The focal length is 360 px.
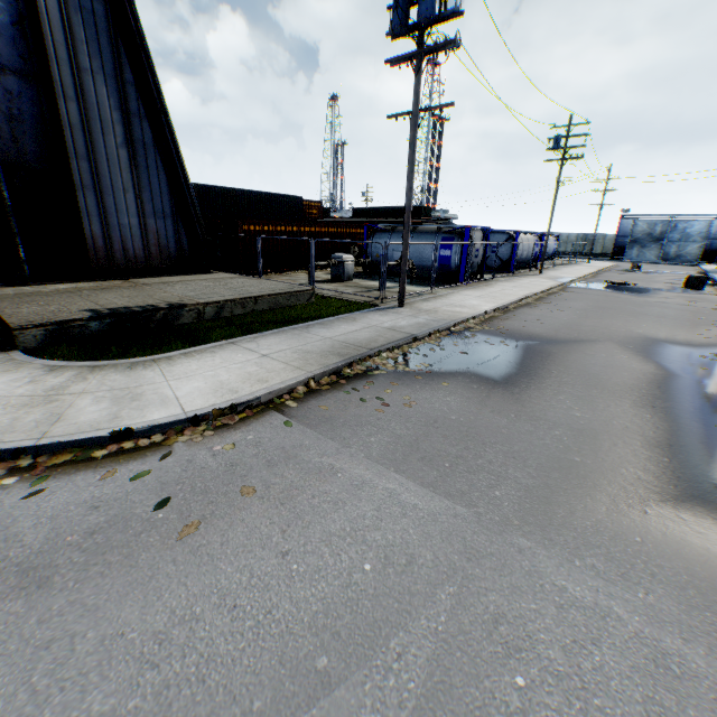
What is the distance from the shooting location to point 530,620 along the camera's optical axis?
2684 millimetres

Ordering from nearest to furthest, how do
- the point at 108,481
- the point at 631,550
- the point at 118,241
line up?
the point at 631,550 → the point at 108,481 → the point at 118,241

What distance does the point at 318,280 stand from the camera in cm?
1900

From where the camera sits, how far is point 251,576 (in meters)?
2.95

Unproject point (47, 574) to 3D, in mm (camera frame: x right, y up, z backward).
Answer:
(-2522, -1749, -2908)

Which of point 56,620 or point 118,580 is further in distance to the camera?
point 118,580

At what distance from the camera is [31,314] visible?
8141mm

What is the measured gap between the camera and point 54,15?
10.9 metres

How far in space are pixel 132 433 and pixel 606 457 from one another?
6.21m

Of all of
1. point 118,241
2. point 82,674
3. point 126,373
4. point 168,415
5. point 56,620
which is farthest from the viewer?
point 118,241

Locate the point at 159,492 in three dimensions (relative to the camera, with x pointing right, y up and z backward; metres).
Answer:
(-2.13, -1.43, -3.84)

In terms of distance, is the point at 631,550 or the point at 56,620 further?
the point at 631,550

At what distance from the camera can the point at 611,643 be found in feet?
8.35

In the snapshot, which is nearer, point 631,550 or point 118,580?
point 118,580

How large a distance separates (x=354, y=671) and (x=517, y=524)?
2.06 m

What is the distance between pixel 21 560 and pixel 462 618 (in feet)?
11.9

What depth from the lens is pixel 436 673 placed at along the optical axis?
2334 millimetres

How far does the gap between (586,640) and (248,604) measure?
2477 mm

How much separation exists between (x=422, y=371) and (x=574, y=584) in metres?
4.80

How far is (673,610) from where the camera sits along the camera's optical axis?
9.16ft

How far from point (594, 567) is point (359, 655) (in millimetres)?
2183

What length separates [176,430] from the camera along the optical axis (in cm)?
491

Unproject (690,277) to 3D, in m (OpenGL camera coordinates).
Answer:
(20.47, 5.01, -22.09)
